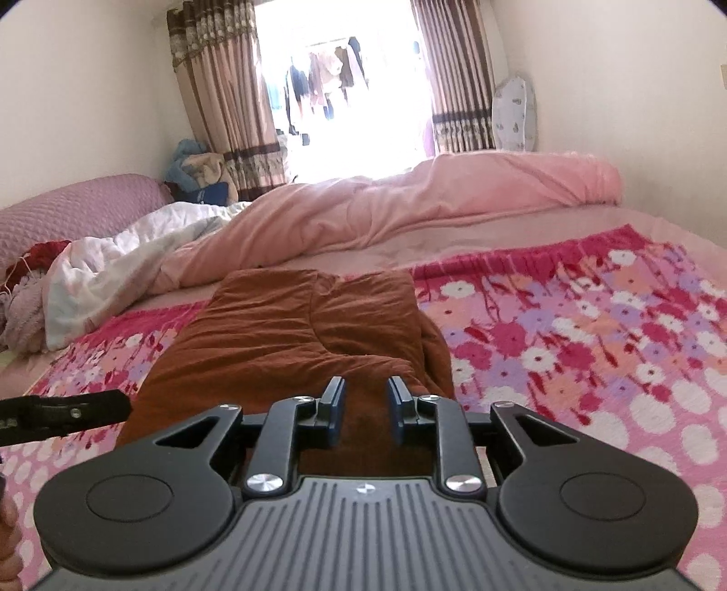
In terms of distance to the camera, between the point at (162, 444) and the point at (141, 151) the larger belongs to the point at (141, 151).
Along the depth axis, the point at (295, 113) lies beyond the point at (461, 318) by 221 cm.
Measured from the camera, the point at (462, 343) is 36 cm away.
